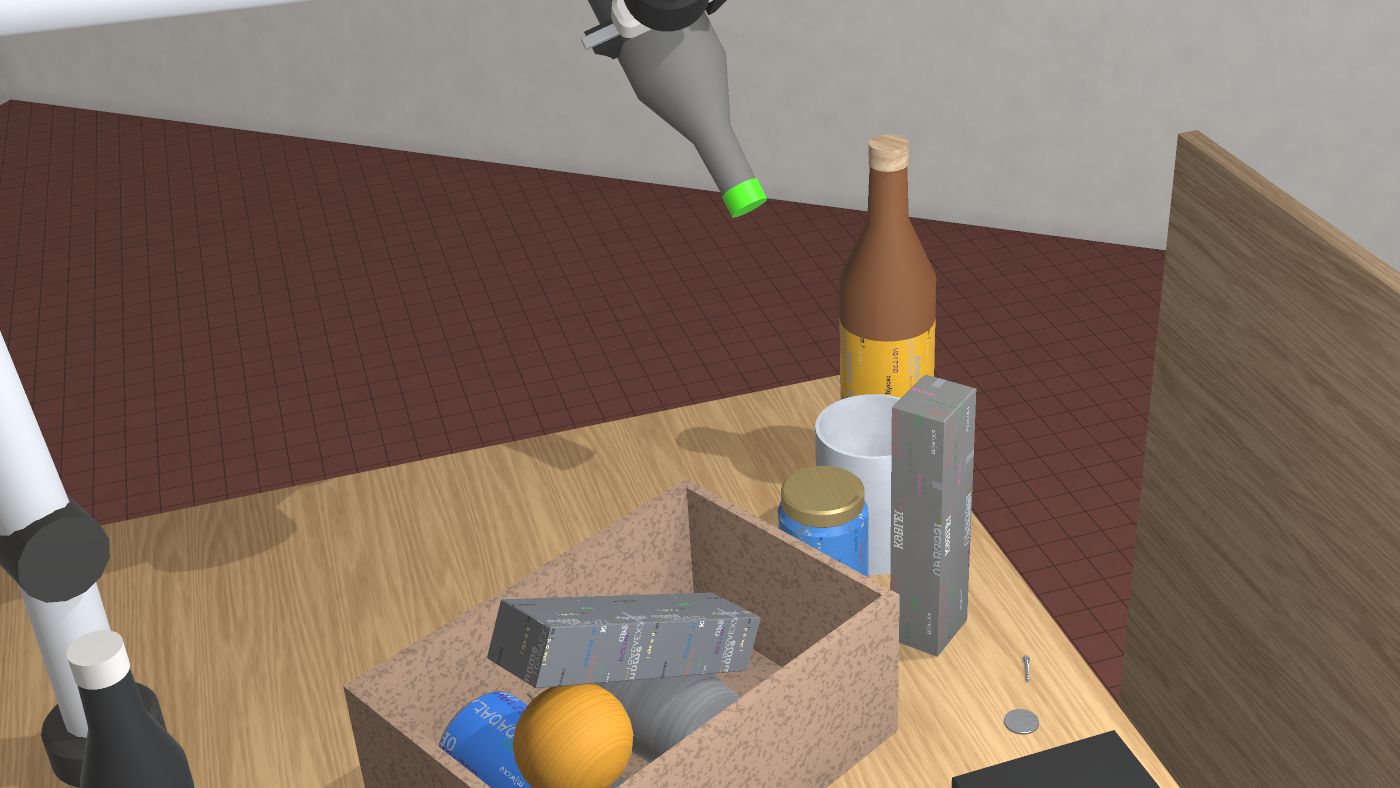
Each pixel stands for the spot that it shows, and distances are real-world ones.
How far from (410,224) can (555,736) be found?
2773 millimetres

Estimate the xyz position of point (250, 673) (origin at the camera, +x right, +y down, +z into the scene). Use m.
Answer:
(-0.333, 0.207, 1.268)

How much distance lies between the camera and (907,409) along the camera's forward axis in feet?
3.77

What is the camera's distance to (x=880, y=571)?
1327 millimetres

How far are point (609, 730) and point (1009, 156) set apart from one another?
258.4 centimetres

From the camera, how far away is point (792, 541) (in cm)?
117.3

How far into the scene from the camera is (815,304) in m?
3.27

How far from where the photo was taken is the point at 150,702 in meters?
1.19

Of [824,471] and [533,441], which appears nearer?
[824,471]

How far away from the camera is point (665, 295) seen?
333.0 cm

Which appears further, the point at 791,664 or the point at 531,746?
the point at 791,664

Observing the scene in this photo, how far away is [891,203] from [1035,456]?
5.174ft

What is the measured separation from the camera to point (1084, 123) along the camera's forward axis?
3.31 meters

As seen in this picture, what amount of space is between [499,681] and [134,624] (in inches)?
13.48

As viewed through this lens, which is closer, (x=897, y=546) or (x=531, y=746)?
(x=531, y=746)

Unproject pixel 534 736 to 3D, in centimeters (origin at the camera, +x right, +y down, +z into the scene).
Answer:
(-9.7, 20.0, 99.9)

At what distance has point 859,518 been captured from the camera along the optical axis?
125.1cm
